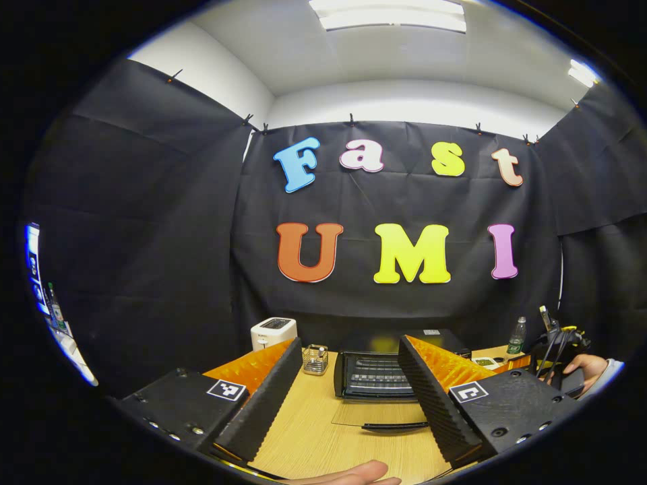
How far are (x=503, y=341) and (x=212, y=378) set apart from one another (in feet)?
3.62

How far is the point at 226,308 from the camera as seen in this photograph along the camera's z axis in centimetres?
87.2

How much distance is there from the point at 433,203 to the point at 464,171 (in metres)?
0.29

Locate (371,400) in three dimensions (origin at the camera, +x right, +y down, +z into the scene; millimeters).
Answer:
(101, 452, 393)

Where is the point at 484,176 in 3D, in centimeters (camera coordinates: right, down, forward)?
(78.8, -39.2, 80.6)

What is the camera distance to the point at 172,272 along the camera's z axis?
2.209 ft

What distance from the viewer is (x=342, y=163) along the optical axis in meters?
0.99

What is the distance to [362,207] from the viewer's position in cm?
92.3

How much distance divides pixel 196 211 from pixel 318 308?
683 millimetres

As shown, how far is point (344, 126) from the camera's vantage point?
1041mm

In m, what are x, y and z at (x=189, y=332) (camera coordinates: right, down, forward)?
(-0.566, 0.402, 0.684)

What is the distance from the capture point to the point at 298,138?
106.5cm

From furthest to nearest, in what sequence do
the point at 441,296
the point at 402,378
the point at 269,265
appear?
the point at 269,265 > the point at 441,296 > the point at 402,378

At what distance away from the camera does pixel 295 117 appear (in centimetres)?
130.0

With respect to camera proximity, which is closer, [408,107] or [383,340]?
[383,340]

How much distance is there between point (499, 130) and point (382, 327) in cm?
152.9

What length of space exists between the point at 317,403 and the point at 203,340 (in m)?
0.61

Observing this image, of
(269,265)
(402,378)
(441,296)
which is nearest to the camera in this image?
(402,378)

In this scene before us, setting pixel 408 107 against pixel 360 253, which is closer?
pixel 360 253

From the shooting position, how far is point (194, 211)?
0.77 meters

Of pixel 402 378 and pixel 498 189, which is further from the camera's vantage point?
pixel 498 189

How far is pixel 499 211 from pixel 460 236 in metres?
0.27

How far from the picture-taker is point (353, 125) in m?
1.03
